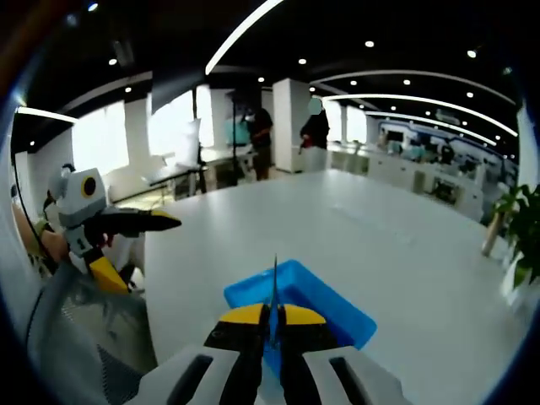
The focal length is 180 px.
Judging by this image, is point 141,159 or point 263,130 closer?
point 263,130

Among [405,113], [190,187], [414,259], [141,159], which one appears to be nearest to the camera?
[414,259]

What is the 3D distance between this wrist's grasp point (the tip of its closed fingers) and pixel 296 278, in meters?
0.156

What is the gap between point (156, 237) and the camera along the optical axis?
1.440 feet

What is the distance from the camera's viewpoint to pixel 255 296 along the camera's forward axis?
25.0cm

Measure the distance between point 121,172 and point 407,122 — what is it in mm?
7771

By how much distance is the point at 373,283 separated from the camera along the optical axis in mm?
276

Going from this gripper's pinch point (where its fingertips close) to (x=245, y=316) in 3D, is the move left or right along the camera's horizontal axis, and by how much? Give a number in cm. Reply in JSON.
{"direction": "left", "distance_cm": 1.8}

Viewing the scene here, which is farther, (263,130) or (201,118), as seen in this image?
(263,130)

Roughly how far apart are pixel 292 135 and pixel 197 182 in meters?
2.445

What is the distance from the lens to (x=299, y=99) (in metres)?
3.370

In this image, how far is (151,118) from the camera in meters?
2.847

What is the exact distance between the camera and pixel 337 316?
202 mm

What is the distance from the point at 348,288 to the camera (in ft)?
0.899

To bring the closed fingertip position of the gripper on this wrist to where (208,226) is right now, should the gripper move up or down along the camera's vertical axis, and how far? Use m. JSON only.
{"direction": "up", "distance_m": 0.033}

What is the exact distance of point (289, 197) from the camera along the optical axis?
2.241ft

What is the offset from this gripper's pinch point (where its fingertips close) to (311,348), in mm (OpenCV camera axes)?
(12, -10, -70)

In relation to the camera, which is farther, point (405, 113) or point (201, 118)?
point (405, 113)

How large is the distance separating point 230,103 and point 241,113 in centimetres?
18.1

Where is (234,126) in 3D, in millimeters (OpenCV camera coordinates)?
(-402, -983, 1742)

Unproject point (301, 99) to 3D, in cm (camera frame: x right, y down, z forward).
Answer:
(66.9, -263.6, 339.2)

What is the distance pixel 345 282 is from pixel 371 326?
13.7 cm

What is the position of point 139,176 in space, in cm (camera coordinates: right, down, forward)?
(-300.9, -90.6, 319.0)

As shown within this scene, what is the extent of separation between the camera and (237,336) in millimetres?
64

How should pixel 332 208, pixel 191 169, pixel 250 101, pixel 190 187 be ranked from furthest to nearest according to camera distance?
pixel 190 187 → pixel 250 101 → pixel 191 169 → pixel 332 208

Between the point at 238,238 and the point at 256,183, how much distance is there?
1.621 feet

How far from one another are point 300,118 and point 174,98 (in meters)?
3.518
